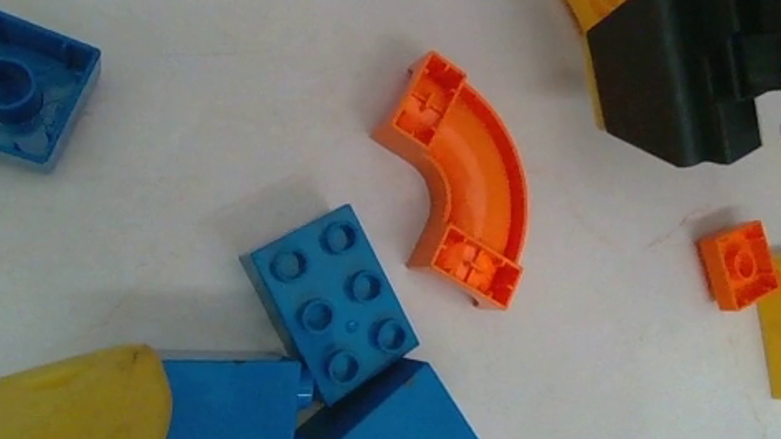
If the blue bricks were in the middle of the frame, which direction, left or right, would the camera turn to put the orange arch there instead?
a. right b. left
a
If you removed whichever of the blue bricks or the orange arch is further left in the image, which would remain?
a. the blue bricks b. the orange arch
b
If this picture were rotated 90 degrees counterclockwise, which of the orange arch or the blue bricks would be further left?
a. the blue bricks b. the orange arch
b
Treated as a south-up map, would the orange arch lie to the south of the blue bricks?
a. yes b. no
a
